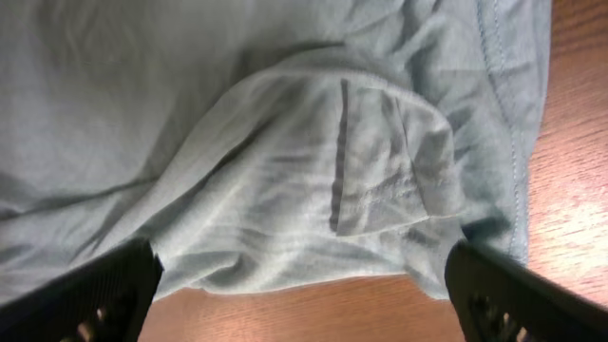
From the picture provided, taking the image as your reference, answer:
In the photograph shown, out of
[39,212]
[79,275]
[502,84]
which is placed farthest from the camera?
[39,212]

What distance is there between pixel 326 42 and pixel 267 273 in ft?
0.475

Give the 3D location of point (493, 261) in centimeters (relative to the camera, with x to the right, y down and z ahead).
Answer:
(4.9, 2.3, 7.8)

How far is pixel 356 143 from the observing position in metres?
0.165

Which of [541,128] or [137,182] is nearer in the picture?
[541,128]

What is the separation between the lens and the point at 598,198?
14.8 centimetres

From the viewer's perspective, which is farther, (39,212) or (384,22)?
(39,212)

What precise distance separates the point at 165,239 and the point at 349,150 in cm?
14.0

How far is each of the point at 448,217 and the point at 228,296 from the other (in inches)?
6.08

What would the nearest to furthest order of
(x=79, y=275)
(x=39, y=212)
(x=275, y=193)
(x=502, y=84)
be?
(x=79, y=275) → (x=502, y=84) → (x=275, y=193) → (x=39, y=212)

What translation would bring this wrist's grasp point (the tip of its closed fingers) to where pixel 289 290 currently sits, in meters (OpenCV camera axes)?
(-0.008, 0.045, 0.109)

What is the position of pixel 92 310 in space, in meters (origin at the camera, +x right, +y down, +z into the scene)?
(-0.047, 0.032, 0.069)

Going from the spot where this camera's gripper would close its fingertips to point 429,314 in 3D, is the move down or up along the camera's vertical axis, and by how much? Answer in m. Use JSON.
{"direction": "down", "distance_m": 0.054}

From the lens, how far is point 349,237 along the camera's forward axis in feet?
0.596

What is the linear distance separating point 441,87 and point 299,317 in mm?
167

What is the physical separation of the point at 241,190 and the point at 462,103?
0.422ft

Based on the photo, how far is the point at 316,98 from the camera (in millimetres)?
162

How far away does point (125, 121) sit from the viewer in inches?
7.49

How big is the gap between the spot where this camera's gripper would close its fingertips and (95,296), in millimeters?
53

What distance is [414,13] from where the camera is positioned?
141 millimetres

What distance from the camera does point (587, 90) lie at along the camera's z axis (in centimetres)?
13.6

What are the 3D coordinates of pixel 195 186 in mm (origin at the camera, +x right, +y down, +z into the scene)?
(-67, 10, 195)

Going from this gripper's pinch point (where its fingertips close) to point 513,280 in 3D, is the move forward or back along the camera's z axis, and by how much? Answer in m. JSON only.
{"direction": "back", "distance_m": 0.024}

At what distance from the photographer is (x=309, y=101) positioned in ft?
0.535

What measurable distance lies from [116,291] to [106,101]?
15.2 centimetres

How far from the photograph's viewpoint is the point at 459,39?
0.460ft

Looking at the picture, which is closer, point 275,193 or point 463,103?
point 463,103
